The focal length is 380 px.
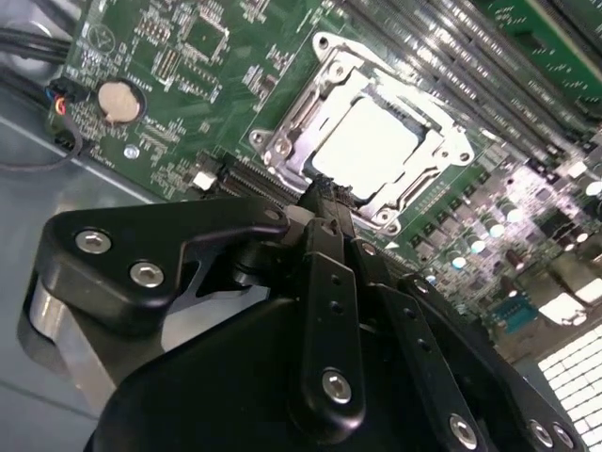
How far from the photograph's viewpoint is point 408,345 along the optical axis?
0.08 meters

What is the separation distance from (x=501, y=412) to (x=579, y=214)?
7.11 inches

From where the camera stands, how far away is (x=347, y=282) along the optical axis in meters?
0.09

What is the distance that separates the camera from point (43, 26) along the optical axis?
0.18 m

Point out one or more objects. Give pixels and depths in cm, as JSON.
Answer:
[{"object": "pale beige-silver square cpu", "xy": [372, 141], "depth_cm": 18.6}, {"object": "dull silver cpu cover", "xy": [442, 141], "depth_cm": 18.8}]

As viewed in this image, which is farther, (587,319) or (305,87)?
(587,319)

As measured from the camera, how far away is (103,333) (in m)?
0.07

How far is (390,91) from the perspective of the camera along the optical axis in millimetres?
177

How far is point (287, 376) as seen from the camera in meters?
0.07

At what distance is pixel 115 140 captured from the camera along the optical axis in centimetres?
19.8

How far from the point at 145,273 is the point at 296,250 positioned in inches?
2.02

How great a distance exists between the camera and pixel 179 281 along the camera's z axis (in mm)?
74

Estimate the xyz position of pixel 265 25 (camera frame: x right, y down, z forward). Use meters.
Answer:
(-0.015, -0.089, 0.167)

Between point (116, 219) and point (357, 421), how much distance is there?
0.201ft

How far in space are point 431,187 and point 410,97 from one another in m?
0.05

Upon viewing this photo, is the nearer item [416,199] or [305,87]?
[305,87]

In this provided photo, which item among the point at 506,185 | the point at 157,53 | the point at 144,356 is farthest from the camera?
the point at 506,185

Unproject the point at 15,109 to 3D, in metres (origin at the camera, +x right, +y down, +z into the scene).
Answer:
(-0.150, -0.060, 0.195)
